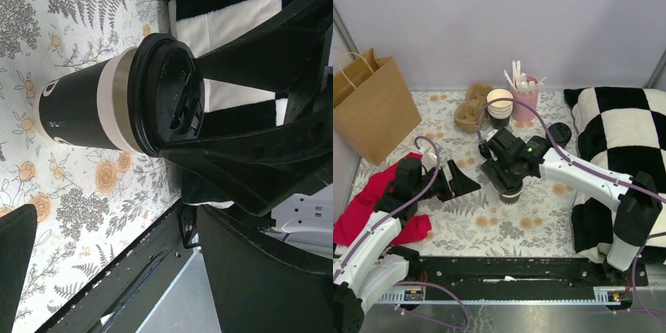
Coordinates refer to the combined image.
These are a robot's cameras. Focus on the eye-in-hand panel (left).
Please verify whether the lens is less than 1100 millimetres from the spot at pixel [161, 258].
Yep.
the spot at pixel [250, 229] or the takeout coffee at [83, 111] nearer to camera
The spot at pixel [250, 229].
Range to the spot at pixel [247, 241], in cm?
9.8 centimetres.
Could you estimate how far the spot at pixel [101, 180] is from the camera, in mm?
359 millimetres.
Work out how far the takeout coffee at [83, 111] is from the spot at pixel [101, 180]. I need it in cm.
14.4 centimetres.
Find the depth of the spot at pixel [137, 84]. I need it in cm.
19.4 centimetres.
